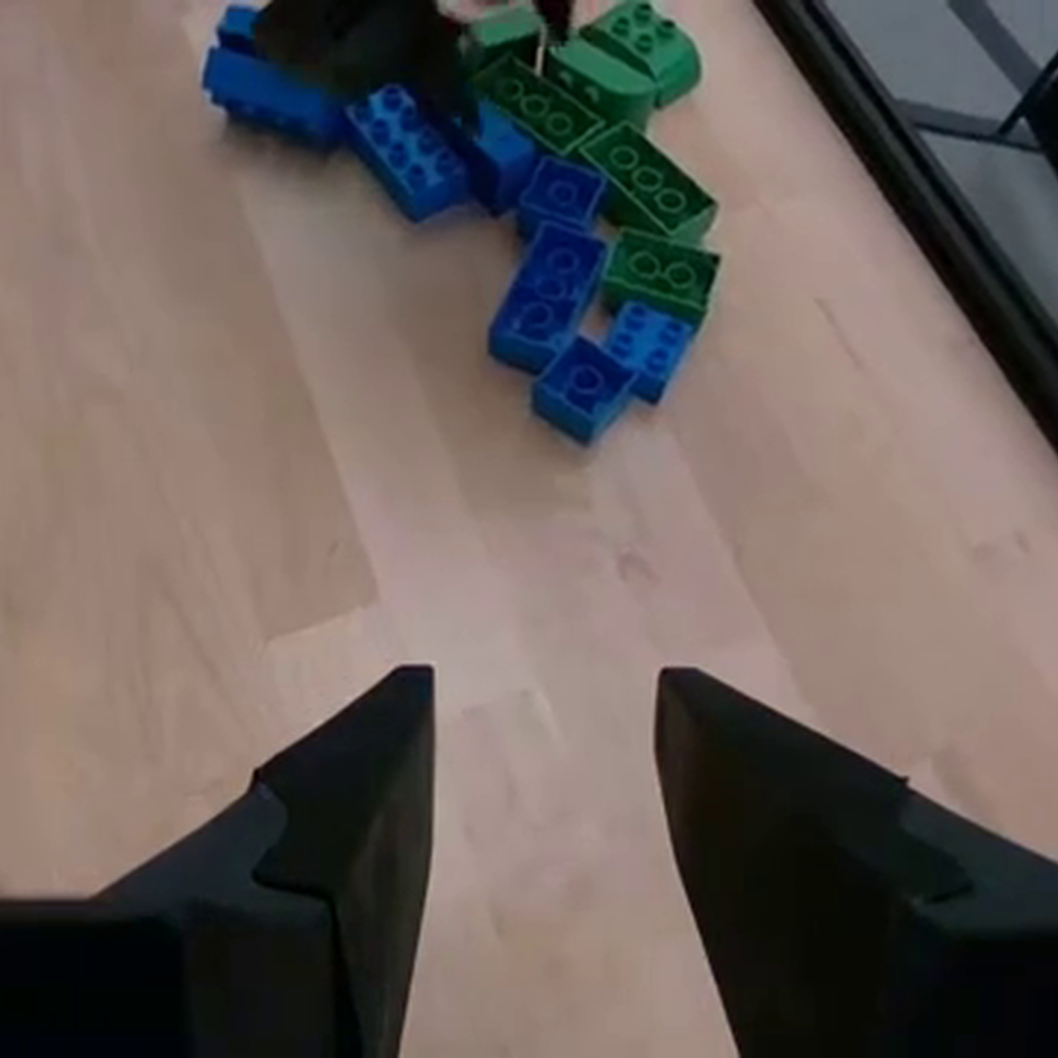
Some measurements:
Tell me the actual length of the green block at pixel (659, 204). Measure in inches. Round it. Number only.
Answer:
3
